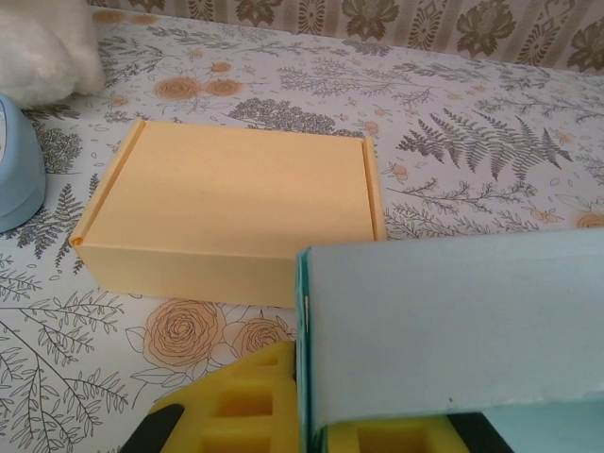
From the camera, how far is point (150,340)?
0.185 meters
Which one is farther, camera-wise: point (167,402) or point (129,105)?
point (129,105)
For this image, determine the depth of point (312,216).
0.191 meters
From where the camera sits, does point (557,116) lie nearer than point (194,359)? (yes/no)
no
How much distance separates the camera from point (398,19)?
0.448 meters
